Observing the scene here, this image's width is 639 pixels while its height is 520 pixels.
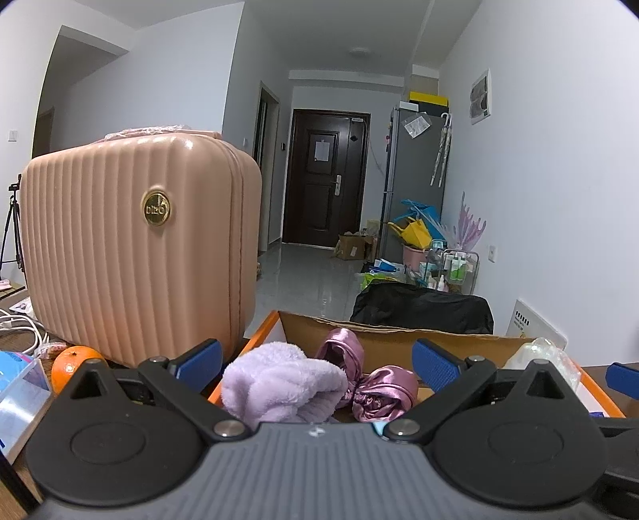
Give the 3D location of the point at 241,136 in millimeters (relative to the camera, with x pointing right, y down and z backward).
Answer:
(-759, -1294, -2680)

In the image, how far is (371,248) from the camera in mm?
3897

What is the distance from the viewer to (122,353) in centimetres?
24.8

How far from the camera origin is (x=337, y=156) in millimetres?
4290

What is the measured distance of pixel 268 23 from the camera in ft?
7.704

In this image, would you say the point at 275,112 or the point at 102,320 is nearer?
the point at 102,320

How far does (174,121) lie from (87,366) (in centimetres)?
284.0

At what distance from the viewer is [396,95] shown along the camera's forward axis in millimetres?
3809

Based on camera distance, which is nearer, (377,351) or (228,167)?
(228,167)

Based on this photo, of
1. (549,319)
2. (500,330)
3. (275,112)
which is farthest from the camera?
(275,112)

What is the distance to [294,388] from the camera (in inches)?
6.27

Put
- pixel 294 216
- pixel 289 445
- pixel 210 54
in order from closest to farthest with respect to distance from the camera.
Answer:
pixel 289 445, pixel 210 54, pixel 294 216

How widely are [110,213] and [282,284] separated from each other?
8.971 feet

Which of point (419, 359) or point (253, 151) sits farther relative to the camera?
point (253, 151)

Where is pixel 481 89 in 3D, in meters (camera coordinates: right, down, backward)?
(1.114, -1.215, -1.552)

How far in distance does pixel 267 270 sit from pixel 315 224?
5.094 ft

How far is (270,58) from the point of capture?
291.7 cm

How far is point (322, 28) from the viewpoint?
245.0cm

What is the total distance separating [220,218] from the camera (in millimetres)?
230

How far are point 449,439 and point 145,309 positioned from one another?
25.0 cm

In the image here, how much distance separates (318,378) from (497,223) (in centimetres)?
165.4

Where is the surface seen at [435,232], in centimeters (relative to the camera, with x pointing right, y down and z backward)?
(91.0, -27.2, -218.5)

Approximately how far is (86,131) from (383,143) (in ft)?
13.199
